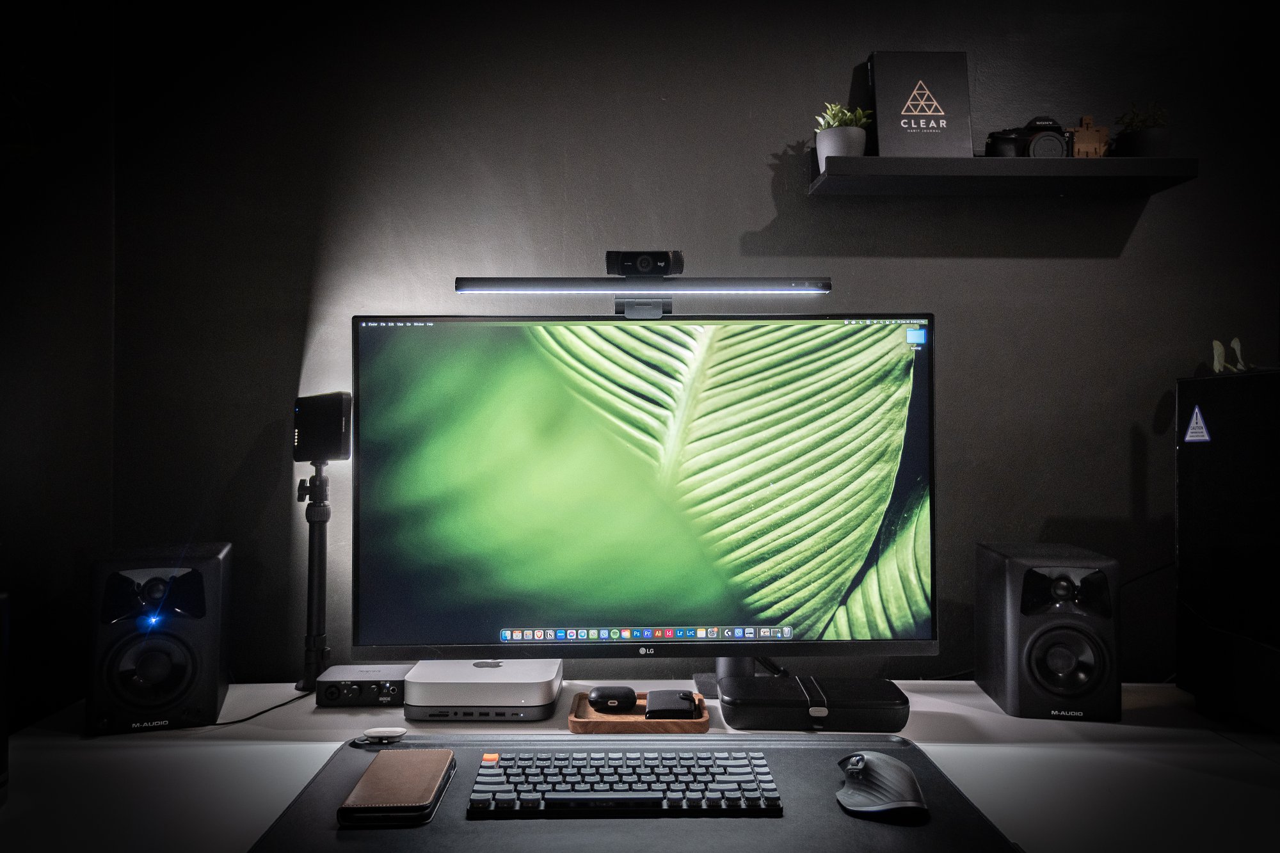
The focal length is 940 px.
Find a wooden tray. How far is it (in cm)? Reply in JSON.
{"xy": [632, 720], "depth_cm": 112.0}
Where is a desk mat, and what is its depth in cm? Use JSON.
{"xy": [637, 832], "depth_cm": 87.5}
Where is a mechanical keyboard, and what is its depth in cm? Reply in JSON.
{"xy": [623, 785], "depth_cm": 92.5}
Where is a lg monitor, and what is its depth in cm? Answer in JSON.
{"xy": [645, 488], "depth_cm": 117.0}
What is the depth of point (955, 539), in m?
1.39
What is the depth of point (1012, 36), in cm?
139.2
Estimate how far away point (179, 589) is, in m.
1.14
